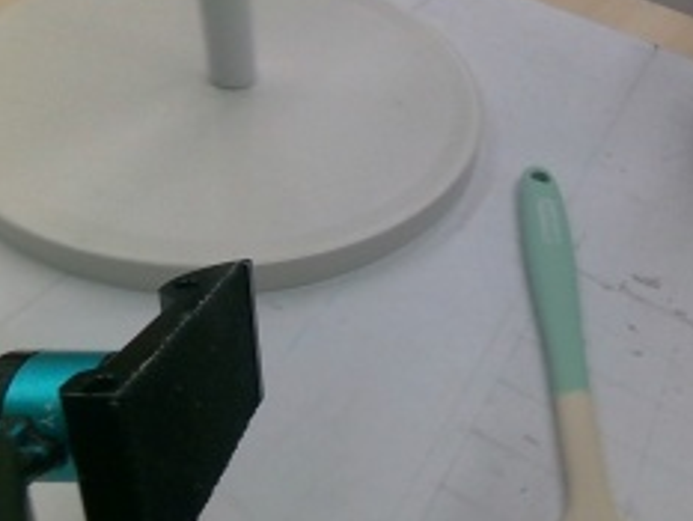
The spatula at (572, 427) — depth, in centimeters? approximately 18.1 centimeters
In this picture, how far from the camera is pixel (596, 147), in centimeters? approximately 28.1 centimeters
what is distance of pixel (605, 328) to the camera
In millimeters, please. approximately 208 millimeters
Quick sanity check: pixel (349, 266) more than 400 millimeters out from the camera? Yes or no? no
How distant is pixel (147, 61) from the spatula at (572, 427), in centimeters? approximately 21.7 centimeters
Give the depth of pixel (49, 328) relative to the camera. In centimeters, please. approximately 19.6 centimeters
